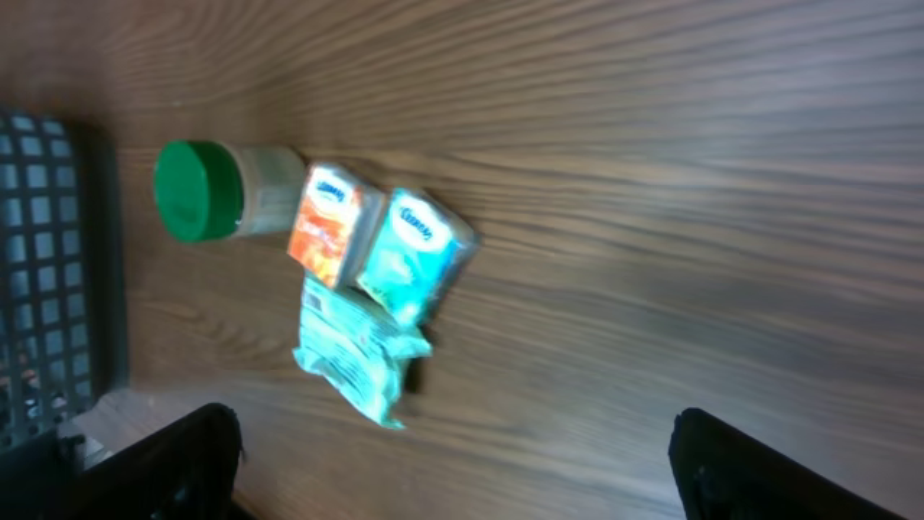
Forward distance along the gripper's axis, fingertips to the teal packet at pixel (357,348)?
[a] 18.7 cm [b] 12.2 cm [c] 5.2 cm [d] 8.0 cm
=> a
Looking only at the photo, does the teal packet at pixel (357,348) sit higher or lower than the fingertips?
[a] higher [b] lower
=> a
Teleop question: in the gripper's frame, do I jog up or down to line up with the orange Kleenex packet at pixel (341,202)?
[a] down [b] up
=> a
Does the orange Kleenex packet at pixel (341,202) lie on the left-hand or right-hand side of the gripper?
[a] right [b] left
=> b
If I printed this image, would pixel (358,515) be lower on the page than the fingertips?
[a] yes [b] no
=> a
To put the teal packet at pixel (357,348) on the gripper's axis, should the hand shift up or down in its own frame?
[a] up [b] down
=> b
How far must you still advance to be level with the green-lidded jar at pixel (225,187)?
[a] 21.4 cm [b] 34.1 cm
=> a
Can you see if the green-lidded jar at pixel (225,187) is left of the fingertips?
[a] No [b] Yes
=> b
